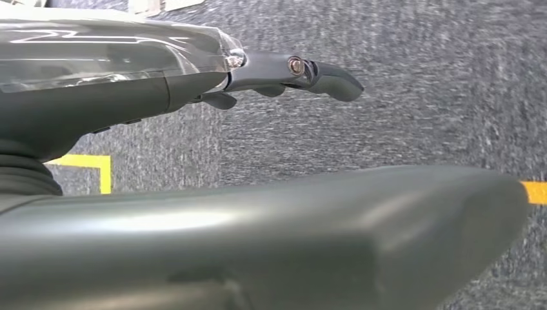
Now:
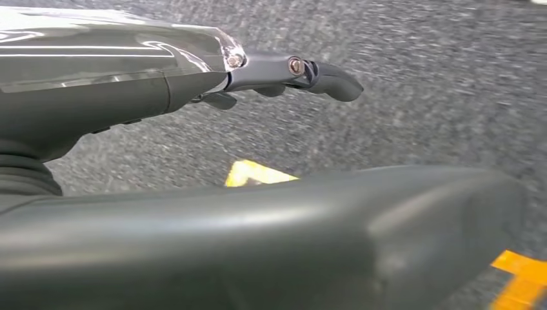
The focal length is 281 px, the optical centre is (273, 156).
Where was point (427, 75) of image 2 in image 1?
[460, 94]
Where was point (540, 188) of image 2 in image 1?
out of view
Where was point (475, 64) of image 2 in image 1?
[514, 85]
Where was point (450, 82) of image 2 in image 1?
[484, 103]
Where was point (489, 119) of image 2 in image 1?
[527, 146]
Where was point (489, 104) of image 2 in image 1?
[528, 130]
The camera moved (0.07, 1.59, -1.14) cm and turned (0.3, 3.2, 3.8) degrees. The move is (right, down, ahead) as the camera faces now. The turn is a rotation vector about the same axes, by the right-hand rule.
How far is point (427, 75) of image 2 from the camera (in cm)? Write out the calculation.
Same point in image 1: (460, 94)
Lens distortion: small
Corrected for the turn = (460, 94) rotated by (-0.3, -3.2, -3.8) degrees = (434, 86)
Disparity in y = 86 - 75 = 11 px
Pixels from centre = 86 - 156 = -70 px
Depth = (focal length × move down - pixels from centre × move ahead) / disparity = (281 × 1.59 - (-70) × (-1.14)) / 11 = (446.79 - 79.8) / 11 = 366.99 / 11 = 33.4 cm
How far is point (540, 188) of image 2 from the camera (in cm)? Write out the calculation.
Same point in image 1: out of view, so can't triangulate
Depth ≈ 29.7 cm
